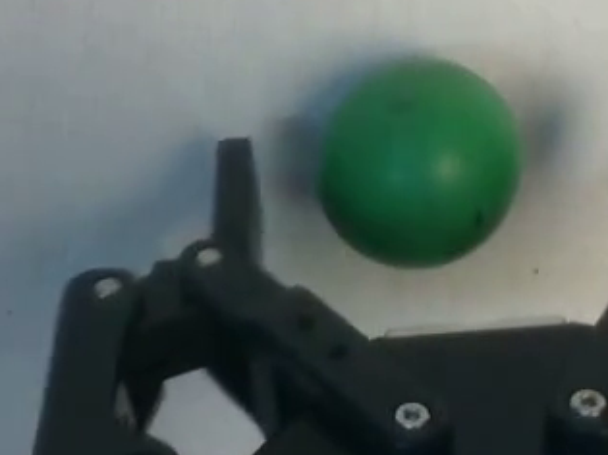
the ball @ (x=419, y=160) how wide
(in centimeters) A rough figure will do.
4 centimeters.

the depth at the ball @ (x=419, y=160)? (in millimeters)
229 millimeters.

